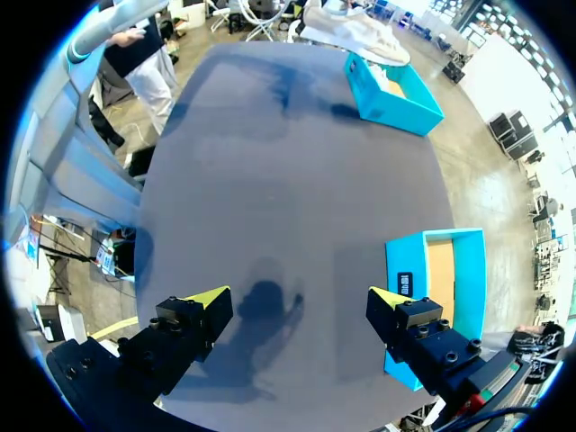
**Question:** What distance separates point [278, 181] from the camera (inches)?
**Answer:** 17.4

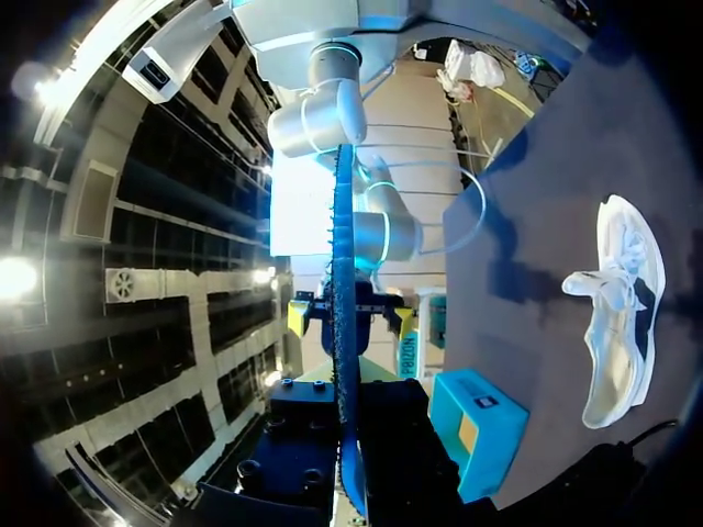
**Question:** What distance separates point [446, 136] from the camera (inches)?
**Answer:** 83.8

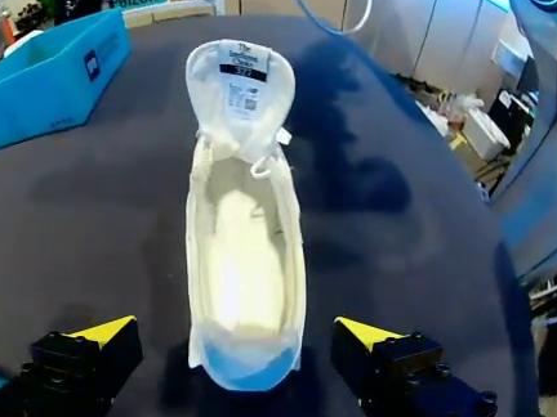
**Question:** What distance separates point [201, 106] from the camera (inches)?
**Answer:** 7.2

